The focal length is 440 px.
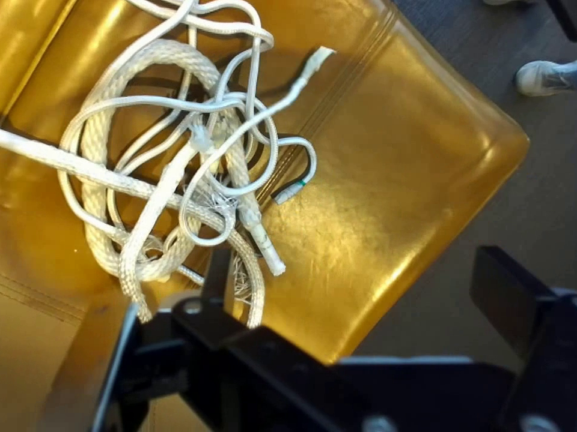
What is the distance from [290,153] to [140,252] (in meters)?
0.163

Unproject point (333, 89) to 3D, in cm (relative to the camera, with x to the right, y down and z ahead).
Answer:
(4.1, -11.8, 41.1)

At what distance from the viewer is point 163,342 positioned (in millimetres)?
107

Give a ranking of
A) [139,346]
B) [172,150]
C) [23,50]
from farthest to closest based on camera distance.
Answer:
[172,150], [23,50], [139,346]

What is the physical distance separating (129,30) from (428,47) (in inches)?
11.11

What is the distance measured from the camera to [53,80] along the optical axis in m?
0.322

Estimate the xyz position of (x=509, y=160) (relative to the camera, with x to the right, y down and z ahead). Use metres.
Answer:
(0.244, -0.062, 0.496)

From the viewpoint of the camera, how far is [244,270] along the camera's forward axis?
0.431 meters

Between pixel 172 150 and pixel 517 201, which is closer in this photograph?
pixel 172 150

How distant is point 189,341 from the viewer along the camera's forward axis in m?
0.109

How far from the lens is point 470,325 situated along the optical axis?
1668 mm

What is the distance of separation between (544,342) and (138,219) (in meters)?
0.317

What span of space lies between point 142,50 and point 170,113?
0.056 metres

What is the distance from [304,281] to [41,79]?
299 millimetres

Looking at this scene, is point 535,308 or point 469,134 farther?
point 469,134

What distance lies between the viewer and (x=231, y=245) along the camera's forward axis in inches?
16.41

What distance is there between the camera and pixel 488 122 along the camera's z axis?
47.8 cm

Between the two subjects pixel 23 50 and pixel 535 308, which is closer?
pixel 535 308

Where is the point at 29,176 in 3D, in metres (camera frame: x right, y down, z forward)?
(-0.200, -0.031, 0.336)

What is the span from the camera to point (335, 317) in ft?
1.624

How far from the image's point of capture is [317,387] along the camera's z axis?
81 millimetres

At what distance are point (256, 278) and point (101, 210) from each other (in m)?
0.155

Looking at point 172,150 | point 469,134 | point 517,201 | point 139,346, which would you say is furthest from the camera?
point 517,201
